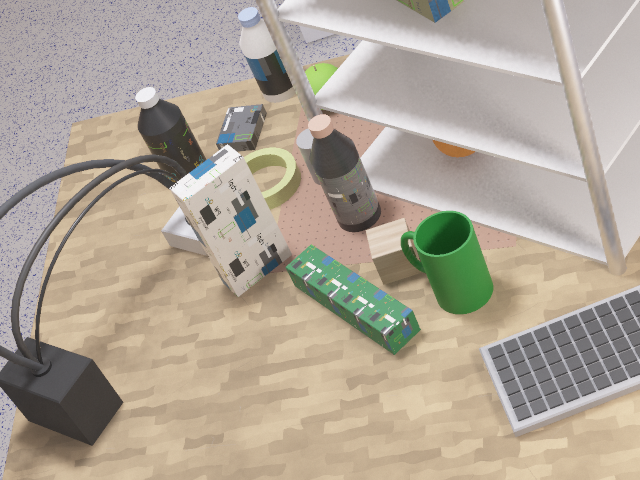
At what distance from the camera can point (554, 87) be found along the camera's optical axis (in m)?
1.646

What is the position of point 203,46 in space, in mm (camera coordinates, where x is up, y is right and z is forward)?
(469, -282, 3278)

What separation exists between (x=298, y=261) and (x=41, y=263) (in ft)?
4.321

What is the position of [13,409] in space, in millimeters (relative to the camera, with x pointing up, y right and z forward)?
(-334, -604, 2667)

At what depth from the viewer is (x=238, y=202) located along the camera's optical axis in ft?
5.635

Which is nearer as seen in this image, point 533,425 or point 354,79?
point 533,425

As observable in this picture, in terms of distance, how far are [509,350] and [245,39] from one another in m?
0.665

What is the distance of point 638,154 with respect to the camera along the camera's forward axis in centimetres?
173.3

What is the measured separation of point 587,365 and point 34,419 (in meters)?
0.710

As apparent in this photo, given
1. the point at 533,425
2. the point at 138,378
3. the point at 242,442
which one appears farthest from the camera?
the point at 138,378

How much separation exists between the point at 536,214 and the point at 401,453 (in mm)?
373

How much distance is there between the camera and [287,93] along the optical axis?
2.035 meters

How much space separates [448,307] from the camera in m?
1.656

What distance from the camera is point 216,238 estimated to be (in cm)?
172.5

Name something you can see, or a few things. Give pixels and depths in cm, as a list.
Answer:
- block (391,251): 169.1 cm

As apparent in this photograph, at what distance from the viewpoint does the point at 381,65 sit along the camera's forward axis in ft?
5.832

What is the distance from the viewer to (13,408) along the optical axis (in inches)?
105.06

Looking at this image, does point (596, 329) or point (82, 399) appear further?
point (82, 399)
